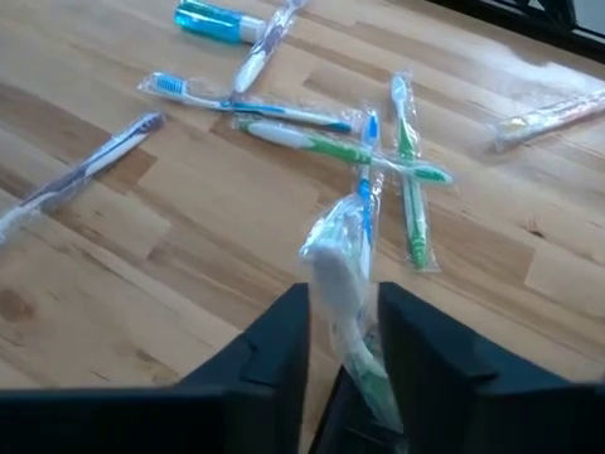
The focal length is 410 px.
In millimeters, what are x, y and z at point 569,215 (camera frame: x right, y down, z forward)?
(220, -10, 328)

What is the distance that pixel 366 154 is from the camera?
1.095 feet

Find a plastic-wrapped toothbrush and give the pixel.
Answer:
(340, 265)

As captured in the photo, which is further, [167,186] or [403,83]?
[403,83]

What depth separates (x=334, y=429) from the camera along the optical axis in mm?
250

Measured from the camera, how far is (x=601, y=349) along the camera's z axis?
10.99 inches

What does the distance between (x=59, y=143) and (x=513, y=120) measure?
0.405 metres

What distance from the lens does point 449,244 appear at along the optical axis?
316 millimetres

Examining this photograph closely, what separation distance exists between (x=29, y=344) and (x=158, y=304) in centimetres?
8.8

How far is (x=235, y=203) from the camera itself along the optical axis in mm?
331

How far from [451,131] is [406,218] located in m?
0.107

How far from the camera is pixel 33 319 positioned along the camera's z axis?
28.6 centimetres

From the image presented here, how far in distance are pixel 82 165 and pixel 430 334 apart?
0.346 meters

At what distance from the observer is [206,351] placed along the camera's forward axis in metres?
0.278

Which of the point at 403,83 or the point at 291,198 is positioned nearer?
the point at 291,198

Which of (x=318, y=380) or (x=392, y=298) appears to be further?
(x=318, y=380)

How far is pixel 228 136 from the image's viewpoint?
361 millimetres

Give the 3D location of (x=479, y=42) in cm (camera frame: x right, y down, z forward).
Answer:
(18.6, -19.4, 42.1)
